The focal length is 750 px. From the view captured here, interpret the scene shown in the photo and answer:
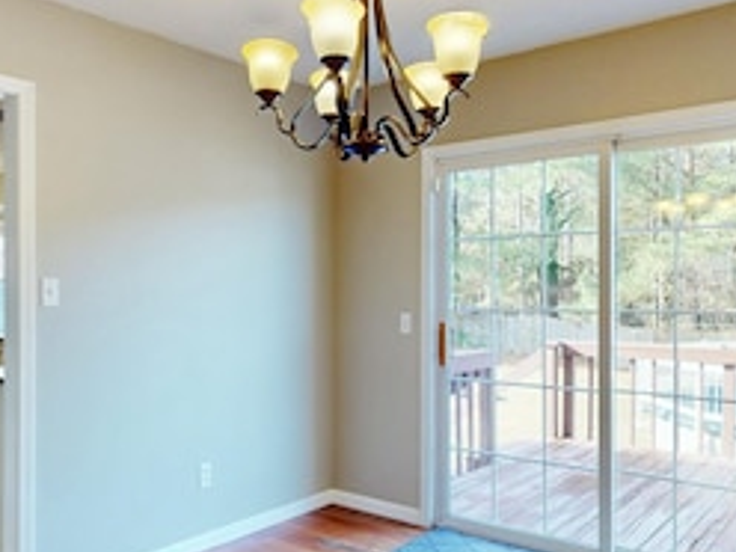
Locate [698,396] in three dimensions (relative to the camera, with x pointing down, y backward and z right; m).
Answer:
(0.54, -3.40, 1.47)

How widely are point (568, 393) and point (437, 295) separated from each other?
890 mm

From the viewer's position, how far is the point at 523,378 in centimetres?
395

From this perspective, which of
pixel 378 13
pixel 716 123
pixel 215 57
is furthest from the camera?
pixel 215 57

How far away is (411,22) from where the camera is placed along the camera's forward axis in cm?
344

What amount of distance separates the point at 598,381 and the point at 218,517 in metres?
2.05

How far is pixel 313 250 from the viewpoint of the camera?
4457 mm

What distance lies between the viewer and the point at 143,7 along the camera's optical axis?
3.23 meters

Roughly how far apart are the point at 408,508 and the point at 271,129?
7.45 ft

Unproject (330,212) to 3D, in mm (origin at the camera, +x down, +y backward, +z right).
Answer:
(-382, -4568, -233)

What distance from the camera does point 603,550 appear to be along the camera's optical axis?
11.9ft

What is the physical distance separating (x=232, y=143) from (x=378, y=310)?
126 centimetres

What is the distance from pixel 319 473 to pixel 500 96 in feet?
7.89

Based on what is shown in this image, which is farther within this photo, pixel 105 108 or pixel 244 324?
pixel 244 324

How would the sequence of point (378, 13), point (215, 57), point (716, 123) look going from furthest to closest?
point (215, 57), point (716, 123), point (378, 13)

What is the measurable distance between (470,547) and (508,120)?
2.20m

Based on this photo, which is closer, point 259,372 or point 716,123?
point 716,123

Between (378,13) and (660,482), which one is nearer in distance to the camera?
(378,13)

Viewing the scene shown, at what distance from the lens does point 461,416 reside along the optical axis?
4169mm

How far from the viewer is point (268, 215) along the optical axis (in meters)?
4.18

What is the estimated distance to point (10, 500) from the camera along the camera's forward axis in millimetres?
3036

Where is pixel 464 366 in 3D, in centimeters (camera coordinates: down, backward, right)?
(51, -417, 53)

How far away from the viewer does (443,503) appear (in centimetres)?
417
